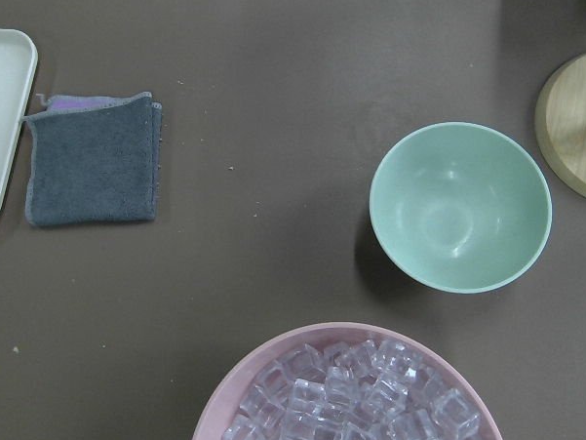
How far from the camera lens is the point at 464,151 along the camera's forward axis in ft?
1.230

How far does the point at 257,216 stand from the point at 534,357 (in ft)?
0.860

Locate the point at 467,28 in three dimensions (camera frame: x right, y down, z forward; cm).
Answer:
(16.9, -18.6, 44.0)

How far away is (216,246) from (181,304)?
6.1 cm

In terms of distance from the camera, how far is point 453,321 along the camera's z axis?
38.2cm

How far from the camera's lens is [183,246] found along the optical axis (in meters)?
0.415

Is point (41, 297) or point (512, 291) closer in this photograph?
point (512, 291)

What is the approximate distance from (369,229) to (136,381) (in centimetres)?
24.4

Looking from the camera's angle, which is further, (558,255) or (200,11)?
(200,11)

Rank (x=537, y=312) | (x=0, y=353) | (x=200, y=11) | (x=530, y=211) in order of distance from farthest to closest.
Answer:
(x=200, y=11)
(x=0, y=353)
(x=537, y=312)
(x=530, y=211)

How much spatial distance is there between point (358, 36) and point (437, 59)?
0.080 metres

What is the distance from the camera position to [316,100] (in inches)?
17.19

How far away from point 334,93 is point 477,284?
21.9 centimetres

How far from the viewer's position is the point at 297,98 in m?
0.439

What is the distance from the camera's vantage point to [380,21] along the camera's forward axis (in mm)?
450

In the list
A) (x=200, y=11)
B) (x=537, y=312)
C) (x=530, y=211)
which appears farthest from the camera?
(x=200, y=11)

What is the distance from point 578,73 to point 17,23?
566 millimetres

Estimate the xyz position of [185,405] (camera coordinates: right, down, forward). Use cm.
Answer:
(-9.2, 15.9, 38.4)

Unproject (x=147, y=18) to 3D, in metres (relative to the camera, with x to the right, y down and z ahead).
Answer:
(-0.152, -0.212, 0.472)

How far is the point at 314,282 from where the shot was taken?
15.68 inches

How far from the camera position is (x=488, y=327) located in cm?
37.8

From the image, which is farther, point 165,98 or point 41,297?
point 165,98

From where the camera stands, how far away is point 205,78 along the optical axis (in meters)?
0.451
